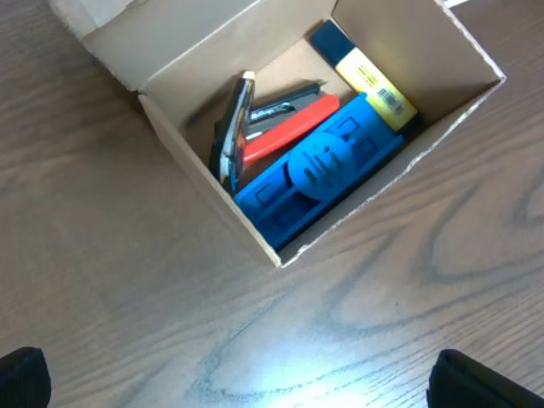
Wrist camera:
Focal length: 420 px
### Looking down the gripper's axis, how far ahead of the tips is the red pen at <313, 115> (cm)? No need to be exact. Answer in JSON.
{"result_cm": 27}

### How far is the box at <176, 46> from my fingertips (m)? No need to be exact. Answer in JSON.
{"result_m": 0.22}

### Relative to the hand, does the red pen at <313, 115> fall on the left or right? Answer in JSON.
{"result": "right"}

